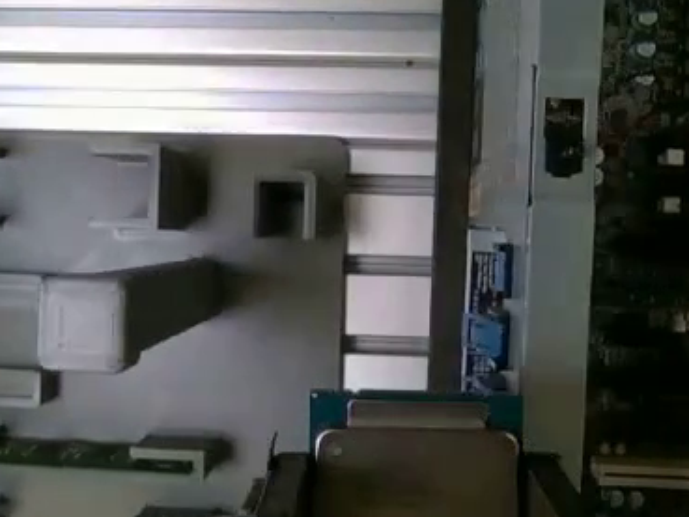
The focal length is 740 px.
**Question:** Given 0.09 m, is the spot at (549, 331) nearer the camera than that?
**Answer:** no

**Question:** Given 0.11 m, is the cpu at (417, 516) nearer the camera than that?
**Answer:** no

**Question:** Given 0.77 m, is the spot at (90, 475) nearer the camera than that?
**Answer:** yes

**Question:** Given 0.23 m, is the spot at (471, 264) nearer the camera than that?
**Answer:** no

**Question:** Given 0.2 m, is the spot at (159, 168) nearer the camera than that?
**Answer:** no

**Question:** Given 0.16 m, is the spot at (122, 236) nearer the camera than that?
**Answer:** no

